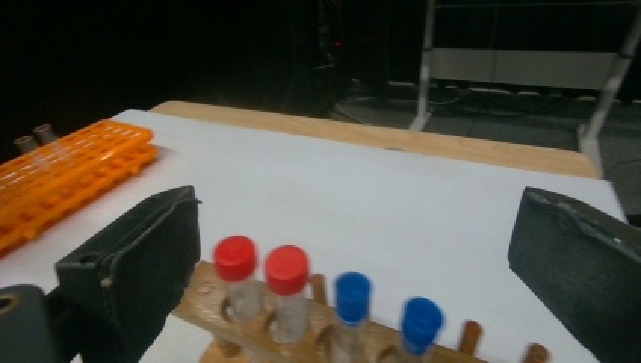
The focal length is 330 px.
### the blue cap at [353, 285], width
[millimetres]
About 14mm, judging by the image.

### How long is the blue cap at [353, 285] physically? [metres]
Roughly 0.021m.

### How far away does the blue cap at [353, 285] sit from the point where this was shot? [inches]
About 5.5in from the camera.

